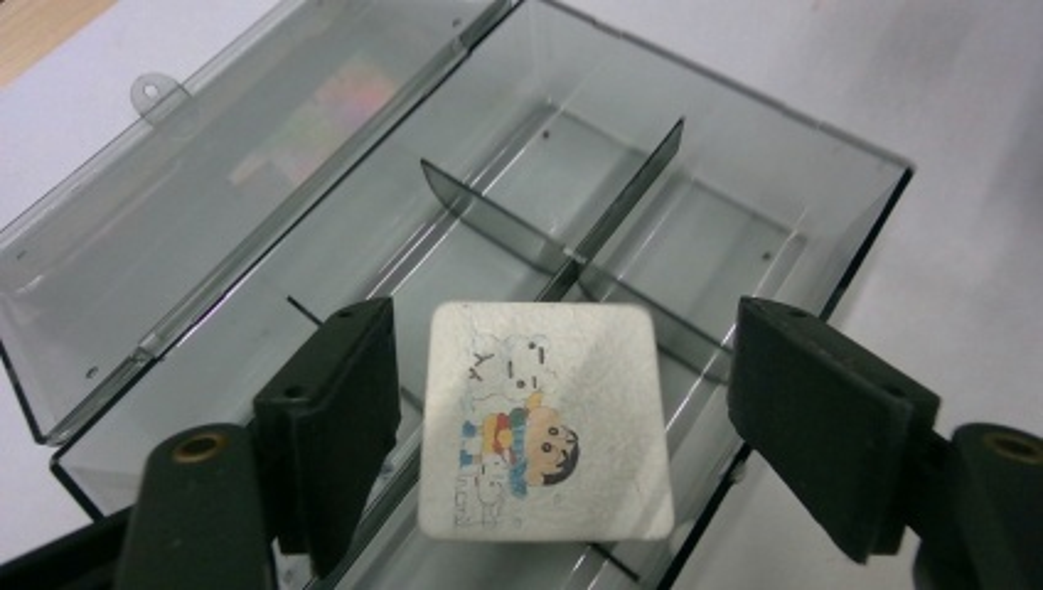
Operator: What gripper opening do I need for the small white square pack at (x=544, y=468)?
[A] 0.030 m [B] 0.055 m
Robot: B
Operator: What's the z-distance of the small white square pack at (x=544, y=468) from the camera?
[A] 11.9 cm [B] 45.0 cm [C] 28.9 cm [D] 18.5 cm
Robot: A
